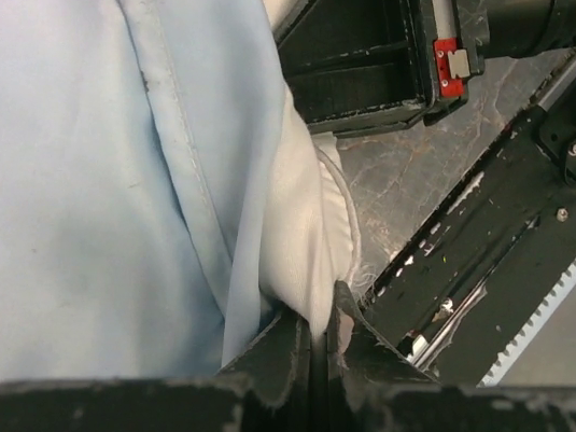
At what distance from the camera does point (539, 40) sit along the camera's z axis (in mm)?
181

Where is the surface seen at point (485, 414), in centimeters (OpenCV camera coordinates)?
(1.4, 1.4, 3.0)

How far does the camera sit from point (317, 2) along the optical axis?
17.8 cm

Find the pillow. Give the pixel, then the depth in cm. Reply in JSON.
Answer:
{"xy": [300, 232], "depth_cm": 12.1}

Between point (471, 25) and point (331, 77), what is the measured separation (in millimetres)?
52

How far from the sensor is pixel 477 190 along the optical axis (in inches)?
14.45

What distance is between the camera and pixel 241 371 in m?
0.08

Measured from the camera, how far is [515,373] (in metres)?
0.36

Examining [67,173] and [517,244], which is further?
[517,244]

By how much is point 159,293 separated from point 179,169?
45 mm

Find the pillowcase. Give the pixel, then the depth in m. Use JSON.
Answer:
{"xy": [26, 167], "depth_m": 0.181}

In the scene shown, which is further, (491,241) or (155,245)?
(491,241)

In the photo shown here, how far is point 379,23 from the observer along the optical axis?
0.577 ft

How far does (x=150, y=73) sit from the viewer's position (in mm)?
165

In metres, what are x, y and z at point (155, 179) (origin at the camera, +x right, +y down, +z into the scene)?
(-0.047, -0.013, 0.170)

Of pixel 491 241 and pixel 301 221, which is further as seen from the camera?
pixel 491 241

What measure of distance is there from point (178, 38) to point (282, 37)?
40mm

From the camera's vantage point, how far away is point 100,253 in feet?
0.57

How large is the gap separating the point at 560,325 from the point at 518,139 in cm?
16.1
